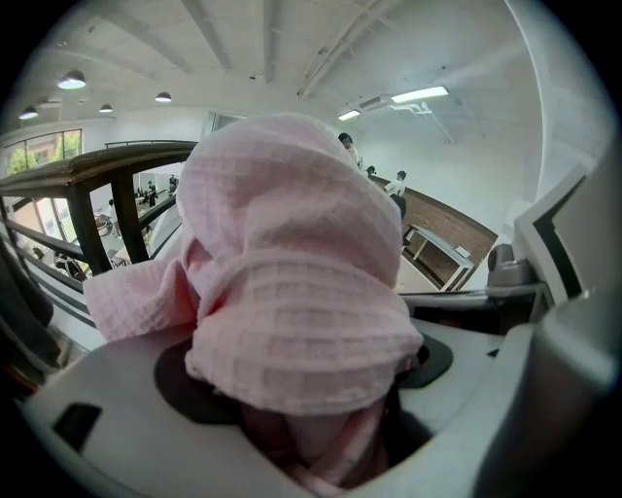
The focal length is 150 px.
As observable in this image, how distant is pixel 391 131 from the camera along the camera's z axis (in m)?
3.550

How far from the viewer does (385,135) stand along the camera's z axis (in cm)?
377.8

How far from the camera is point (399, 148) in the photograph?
11.014 feet

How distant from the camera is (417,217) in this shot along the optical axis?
9.933ft

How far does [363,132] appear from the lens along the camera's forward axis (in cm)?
468.7

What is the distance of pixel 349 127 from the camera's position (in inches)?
189.43

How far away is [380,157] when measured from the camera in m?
4.020

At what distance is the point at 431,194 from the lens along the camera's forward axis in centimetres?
265.6

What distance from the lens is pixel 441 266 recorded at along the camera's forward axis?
7.745 feet
